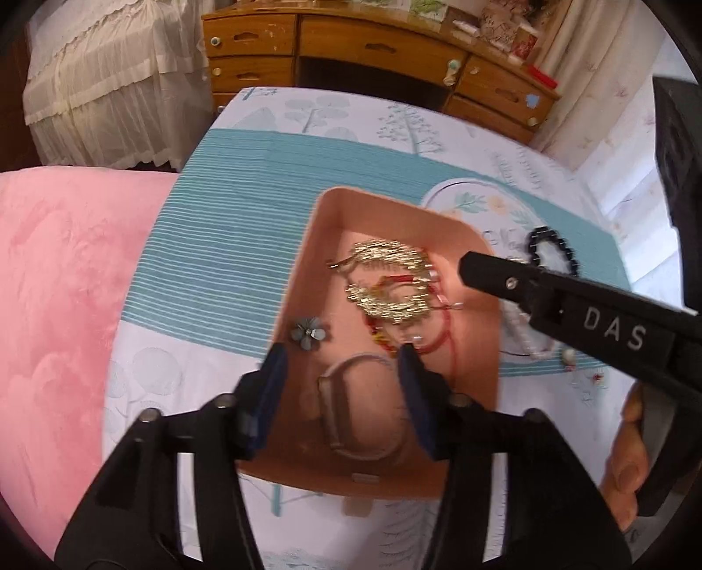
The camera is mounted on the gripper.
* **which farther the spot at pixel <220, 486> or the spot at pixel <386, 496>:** spot at pixel <386, 496>
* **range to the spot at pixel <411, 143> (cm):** 28.6
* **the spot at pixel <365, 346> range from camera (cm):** 17.5
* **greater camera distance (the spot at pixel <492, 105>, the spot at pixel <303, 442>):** spot at pixel <492, 105>
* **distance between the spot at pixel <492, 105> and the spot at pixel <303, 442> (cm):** 96.0
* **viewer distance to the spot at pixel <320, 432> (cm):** 14.6
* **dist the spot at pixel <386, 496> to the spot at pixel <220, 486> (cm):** 9.0
